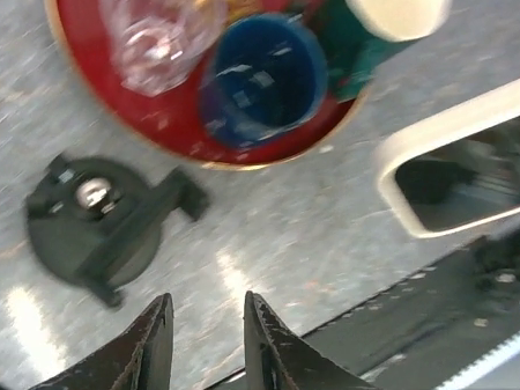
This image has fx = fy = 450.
The gap from the gripper tips to the dark blue cup seen at (262,74) is around 31 cm.
Moving straight along its axis, the tool tip reaches the level of the stand seen at (97,219) after 18 cm.
To line up with the stand seen at (97,219), the gripper must shift left.
